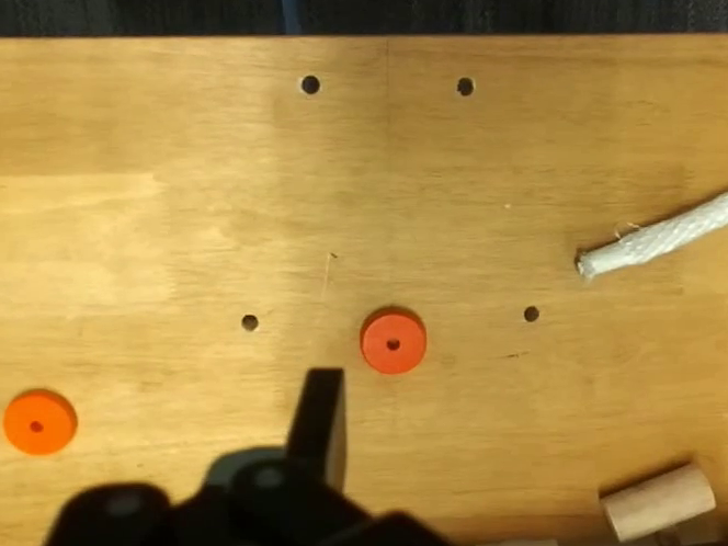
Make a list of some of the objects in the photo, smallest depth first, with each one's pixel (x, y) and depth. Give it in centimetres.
1. orange wooden disc: [40, 421]; 44.6 cm
2. orange wooden disc: [393, 341]; 45.6 cm
3. wooden cylinder: [671, 498]; 49.2 cm

